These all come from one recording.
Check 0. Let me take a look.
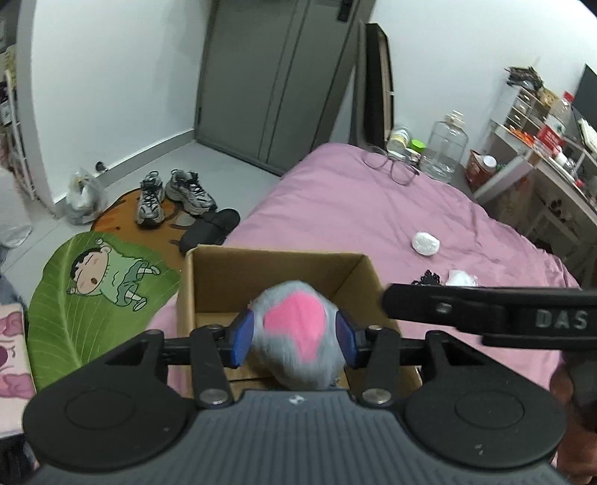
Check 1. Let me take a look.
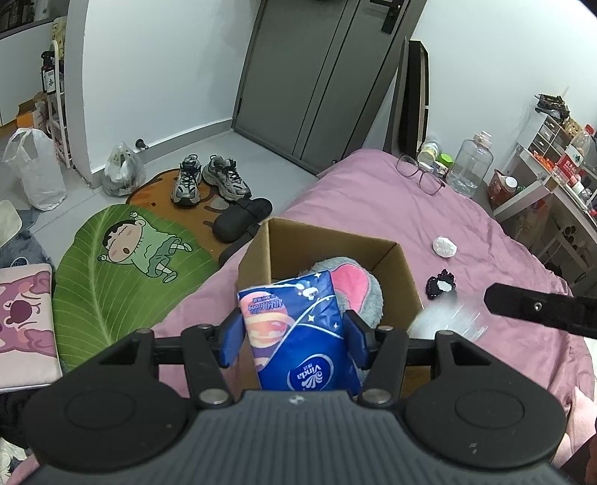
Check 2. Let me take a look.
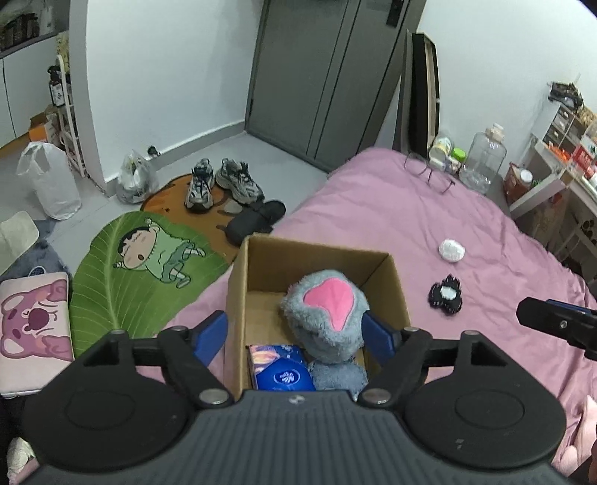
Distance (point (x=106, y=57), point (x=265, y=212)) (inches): 34.8
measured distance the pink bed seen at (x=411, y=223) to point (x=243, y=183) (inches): 30.5
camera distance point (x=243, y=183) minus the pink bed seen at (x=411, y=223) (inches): 24.1
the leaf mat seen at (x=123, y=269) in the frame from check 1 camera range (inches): 29.9
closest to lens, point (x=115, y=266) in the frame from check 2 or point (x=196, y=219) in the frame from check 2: point (x=115, y=266) in the frame from check 2
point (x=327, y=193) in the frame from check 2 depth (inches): 19.6
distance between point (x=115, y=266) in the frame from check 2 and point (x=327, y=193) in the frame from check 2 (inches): 29.7
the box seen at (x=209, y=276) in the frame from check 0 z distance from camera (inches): 8.5
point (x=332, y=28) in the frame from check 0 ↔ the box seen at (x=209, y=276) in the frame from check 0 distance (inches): 46.3
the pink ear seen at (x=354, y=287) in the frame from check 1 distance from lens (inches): 10.1
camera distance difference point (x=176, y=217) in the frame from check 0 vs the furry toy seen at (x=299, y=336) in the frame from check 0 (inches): 31.9
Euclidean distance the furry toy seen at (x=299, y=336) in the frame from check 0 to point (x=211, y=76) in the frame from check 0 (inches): 58.7
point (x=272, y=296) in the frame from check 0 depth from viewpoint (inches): 8.8
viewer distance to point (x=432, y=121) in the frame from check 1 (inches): 40.0
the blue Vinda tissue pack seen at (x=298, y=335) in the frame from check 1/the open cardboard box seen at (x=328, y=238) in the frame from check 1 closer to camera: blue Vinda tissue pack
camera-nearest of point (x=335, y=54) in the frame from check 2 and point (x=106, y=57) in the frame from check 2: point (x=106, y=57) in the frame from check 2
